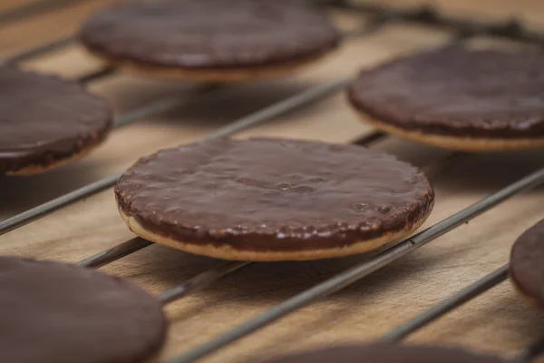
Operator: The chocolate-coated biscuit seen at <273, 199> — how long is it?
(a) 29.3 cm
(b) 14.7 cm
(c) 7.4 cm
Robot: c
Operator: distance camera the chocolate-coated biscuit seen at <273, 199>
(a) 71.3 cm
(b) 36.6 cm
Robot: b
